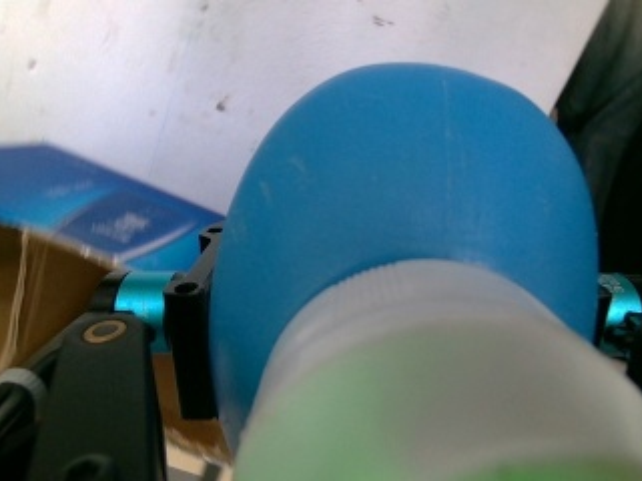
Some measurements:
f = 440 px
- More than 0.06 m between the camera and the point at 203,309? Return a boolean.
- true
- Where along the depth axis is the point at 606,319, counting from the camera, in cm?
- 10.2 cm
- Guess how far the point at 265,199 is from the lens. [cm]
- 9.6 cm
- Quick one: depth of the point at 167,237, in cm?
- 29.2 cm
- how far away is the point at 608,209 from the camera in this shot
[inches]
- 18.6 in
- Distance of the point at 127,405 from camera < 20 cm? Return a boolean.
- true
